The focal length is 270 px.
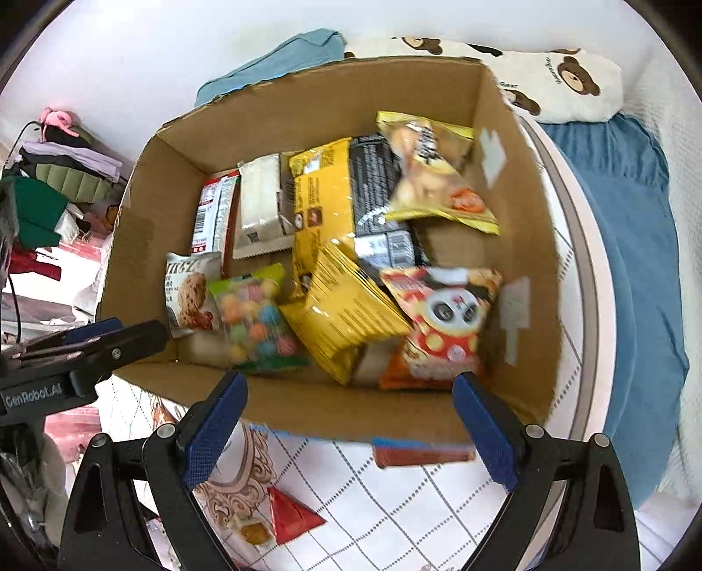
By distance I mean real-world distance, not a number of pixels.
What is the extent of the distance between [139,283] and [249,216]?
129 millimetres

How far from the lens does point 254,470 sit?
0.220m

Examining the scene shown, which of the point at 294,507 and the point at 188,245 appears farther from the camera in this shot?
the point at 188,245

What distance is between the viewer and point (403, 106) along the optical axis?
0.176m

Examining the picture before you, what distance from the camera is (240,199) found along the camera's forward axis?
0.238 m

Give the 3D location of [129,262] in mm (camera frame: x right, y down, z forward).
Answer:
(-208, -34, 192)

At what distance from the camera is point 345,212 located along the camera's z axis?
0.189 m

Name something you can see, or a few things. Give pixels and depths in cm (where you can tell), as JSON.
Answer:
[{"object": "red-brown bar", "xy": [420, 454]}, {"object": "blue blanket", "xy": [622, 264]}, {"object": "bear-print pillow", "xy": [565, 83]}, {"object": "panda packet", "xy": [443, 316], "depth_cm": 15.2}]

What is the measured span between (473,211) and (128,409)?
474mm

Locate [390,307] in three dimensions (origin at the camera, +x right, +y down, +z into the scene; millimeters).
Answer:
(24, 5, 162)

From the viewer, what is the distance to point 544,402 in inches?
3.67

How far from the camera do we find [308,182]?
0.205 m

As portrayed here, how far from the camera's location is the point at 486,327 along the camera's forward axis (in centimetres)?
17.4

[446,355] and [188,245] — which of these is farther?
[188,245]

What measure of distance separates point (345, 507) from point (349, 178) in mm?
285

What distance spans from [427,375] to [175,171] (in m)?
0.311

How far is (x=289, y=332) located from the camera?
0.205 metres

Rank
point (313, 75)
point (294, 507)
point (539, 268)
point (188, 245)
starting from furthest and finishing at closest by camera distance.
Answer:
point (188, 245) > point (294, 507) > point (313, 75) > point (539, 268)
